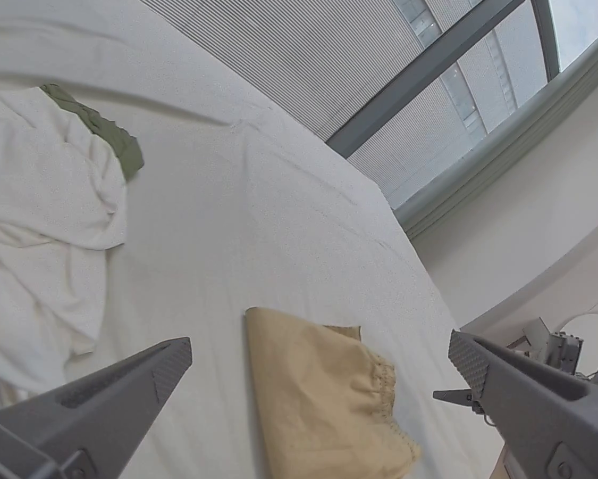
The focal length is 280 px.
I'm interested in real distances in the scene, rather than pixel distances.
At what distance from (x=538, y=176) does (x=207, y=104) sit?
2200 mm

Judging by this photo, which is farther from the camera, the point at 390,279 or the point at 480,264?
the point at 480,264

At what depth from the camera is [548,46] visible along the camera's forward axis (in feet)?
3.615

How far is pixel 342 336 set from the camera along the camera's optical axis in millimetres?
386

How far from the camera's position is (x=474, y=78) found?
4.077 feet

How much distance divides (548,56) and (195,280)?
2.331 metres

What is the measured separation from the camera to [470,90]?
4.273 ft

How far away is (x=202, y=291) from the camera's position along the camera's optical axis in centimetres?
31.9

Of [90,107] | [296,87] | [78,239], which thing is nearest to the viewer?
[78,239]

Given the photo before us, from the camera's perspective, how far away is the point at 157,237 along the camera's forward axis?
30.9cm

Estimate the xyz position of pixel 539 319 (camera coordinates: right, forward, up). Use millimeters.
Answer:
(1786, 1625, -665)

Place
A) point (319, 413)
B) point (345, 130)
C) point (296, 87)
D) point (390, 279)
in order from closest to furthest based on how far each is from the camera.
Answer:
point (319, 413), point (390, 279), point (296, 87), point (345, 130)

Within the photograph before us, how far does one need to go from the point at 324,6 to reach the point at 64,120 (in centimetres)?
118.1

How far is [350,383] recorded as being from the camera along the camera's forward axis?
36.6 centimetres

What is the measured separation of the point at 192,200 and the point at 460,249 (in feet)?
6.612

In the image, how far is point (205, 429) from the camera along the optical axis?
0.227m

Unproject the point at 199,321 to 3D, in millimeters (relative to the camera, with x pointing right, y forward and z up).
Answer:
(-109, 293, -92)

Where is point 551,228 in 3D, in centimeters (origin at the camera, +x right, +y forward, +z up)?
(171.6, 144.7, 2.0)

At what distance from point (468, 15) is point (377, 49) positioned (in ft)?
1.912

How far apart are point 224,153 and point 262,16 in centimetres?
84.3

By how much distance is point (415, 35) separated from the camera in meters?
1.109

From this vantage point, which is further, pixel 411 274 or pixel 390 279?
pixel 411 274

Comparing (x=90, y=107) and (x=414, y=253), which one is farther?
(x=414, y=253)
